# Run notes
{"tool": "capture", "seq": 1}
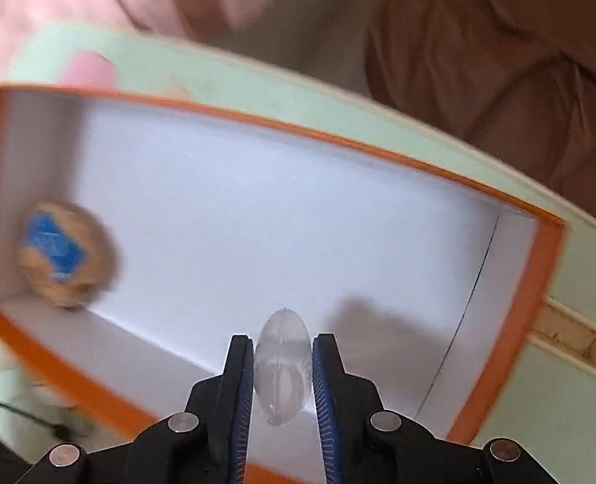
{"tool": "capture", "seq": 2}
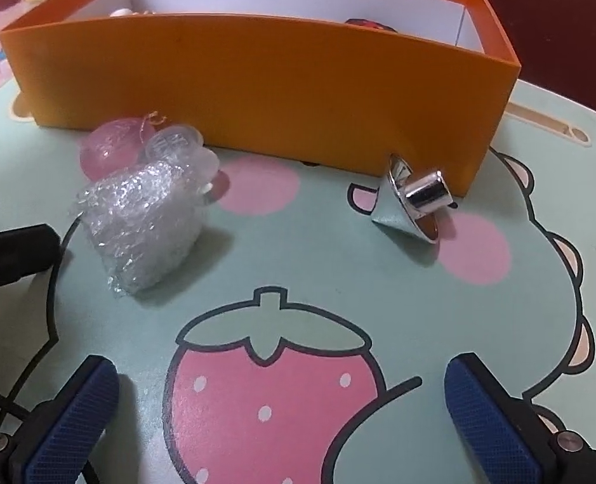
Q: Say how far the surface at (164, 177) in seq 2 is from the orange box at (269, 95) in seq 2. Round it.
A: About 5 centimeters.
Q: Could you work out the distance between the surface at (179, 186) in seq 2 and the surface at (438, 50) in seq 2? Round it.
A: I'd say 10 centimeters.
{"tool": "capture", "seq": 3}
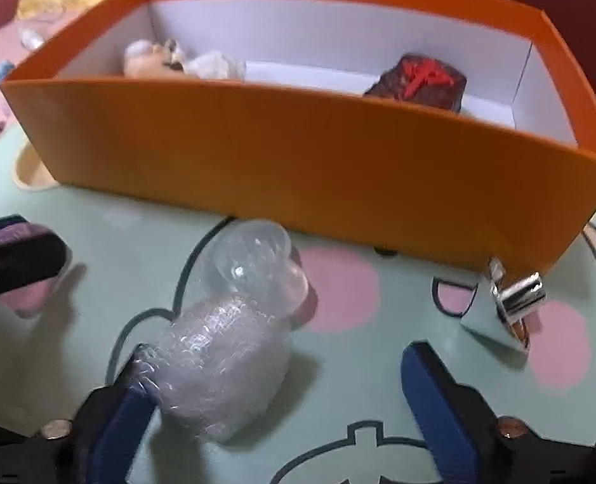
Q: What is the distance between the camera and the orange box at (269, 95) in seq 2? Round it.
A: It's roughly 14 centimeters from the lens.
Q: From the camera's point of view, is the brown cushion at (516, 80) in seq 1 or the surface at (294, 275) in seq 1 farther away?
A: That's the brown cushion at (516, 80) in seq 1.
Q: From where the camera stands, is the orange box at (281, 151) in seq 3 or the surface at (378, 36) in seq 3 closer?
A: the orange box at (281, 151) in seq 3
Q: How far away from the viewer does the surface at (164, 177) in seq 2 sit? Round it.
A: Close to 12 centimeters.
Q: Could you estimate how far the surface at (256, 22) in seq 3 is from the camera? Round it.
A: 20 centimeters.
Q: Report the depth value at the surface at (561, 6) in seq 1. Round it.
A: Its depth is about 39 centimeters.
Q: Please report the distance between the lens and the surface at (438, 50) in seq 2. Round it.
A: 11 centimeters or so.
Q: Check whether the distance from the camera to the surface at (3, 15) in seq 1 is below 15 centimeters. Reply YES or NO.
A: NO
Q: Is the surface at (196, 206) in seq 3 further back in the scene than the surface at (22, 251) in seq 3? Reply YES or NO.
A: YES
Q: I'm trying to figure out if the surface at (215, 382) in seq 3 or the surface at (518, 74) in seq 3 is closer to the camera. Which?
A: The surface at (215, 382) in seq 3 is nearer.
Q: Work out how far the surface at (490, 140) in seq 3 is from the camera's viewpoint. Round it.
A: Estimated at 9 centimeters.
